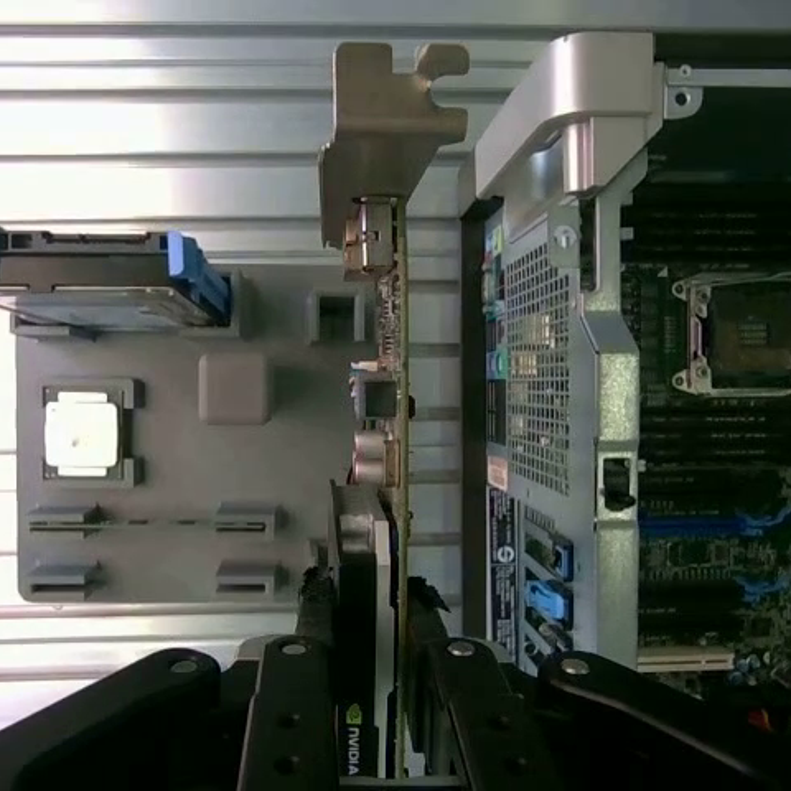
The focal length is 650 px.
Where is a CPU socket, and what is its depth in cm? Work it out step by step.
Pixel: (755, 325)
Edges: (749, 274), (749, 396)
Apparent span = 396 - 274 = 122 px
Physical span: about 7.5 cm
Depth = focal length * physical span / apparent span = 650 * 7.5 / 122 = 40.0 cm
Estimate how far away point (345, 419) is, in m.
0.403
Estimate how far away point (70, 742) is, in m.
0.080
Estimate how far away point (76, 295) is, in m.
0.256
